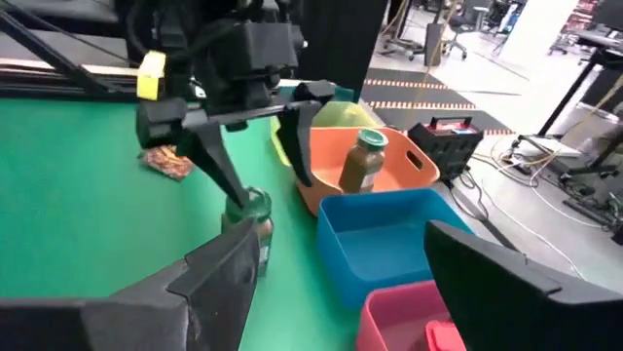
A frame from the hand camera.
Projected onto the approach axis, the distance from the fingertips to the blue bin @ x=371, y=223 comes to 30.6 cm.
The distance from the fingertips to the jar @ x=364, y=161 is 35.9 cm.
In the left-right direction, the blue bin is displaced from the claw by 6.9 cm to the right.
